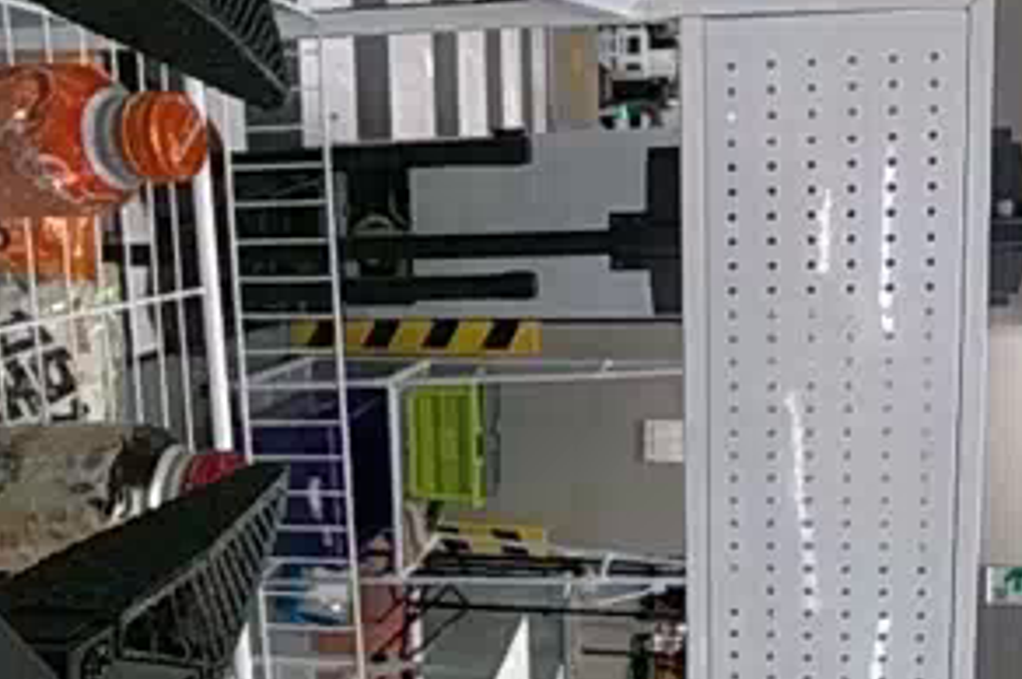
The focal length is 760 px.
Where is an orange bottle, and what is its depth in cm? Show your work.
Location: (61, 138)
Endpoints: (75, 63), (82, 216)
Apparent size = √((82 - 75)² + (216 - 63)²) = 153 px
Actual size ≈ 6.3 cm
Distance from the camera = focal length · actual size / apparent size = 760 · 6.3 / 153 = 31.3 cm
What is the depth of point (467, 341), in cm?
222.2
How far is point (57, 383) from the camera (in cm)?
52.8
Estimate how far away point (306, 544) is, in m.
1.87
